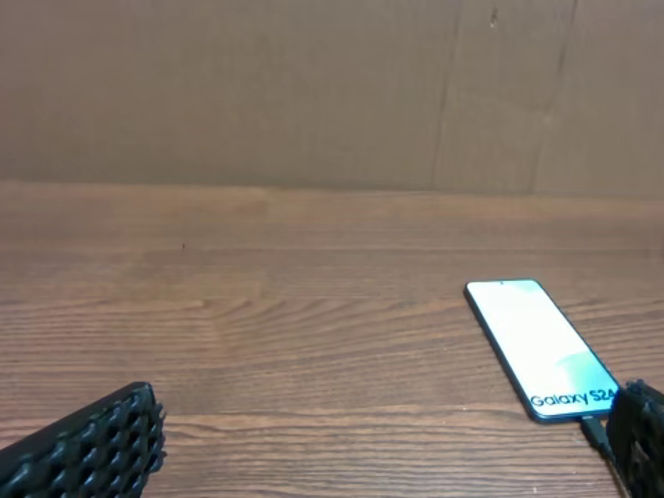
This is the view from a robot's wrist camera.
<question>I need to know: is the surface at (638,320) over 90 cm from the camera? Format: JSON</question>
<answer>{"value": false}</answer>
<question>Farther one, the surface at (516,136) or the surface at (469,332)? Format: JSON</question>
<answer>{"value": "surface at (516,136)"}</answer>
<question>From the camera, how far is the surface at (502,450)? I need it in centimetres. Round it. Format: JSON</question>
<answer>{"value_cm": 27}</answer>
